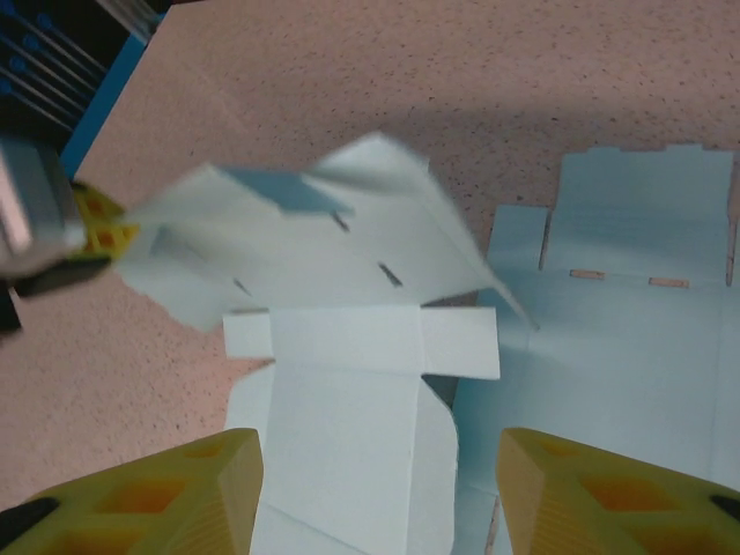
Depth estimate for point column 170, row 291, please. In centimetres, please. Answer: 33.1
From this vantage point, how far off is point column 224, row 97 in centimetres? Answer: 53.4
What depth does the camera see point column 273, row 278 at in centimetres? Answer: 29.3
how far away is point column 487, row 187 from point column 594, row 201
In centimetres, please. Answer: 7.6
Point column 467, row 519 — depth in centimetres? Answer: 26.9
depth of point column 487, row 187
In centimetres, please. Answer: 34.3
